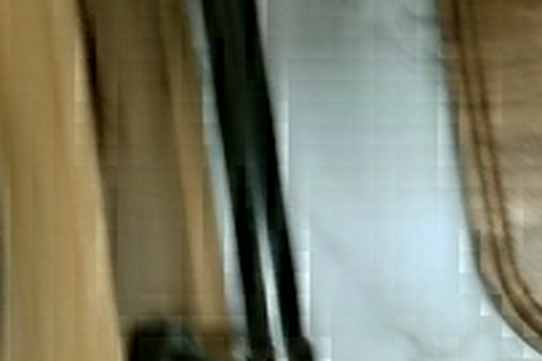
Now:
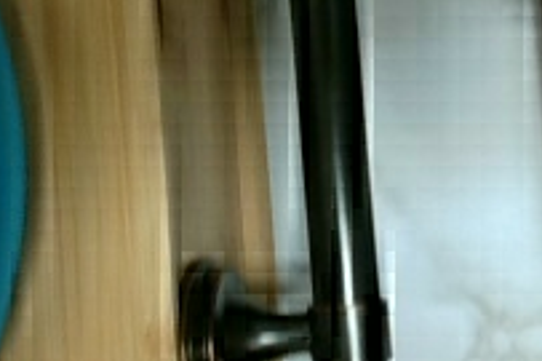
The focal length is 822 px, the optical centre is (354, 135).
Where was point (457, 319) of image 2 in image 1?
[390, 352]
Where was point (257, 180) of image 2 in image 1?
[202, 239]
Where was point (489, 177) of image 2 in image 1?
[410, 223]
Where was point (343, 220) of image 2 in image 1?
[270, 276]
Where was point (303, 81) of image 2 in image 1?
[229, 157]
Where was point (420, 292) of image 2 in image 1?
[355, 330]
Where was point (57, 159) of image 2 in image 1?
[15, 244]
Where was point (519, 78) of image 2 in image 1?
[430, 133]
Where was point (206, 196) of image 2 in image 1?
[152, 261]
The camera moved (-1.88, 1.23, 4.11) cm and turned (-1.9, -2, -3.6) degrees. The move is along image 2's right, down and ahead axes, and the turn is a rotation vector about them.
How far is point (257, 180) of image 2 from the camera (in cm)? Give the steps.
Same point in image 1: (202, 239)
Lens distortion: small
With the camera's turn undone = (202, 239) rotated by (1.9, 2, 3.6) degrees = (227, 202)
Shift in x = 227 - 257 = -30 px
Pixels from centre = 227 - 354 = -127 px
Depth = (focal length * move right - pixels from centre * move ahead) / shift = (822 * (-1.88) - (-127) * 4.11) / (-30) = (-1545.36 - (-521.97)) / (-30) = -1023.39 / (-30) = 34.1 cm
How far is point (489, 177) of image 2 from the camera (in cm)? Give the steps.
Same point in image 1: (410, 223)
Lens distortion: small
With the camera's turn undone = (410, 223) rotated by (1.9, 2, 3.6) degrees = (434, 200)
Shift in x = 434 - 489 = -55 px
Pixels from centre = 434 - 354 = 80 px
Depth = (focal length * move right - pixels from centre * move ahead) / shift = (822 * (-1.88) - 80 * 4.11) / (-55) = (-1545.36 - 328.8) / (-55) = -1874.16 / (-55) = 34.1 cm
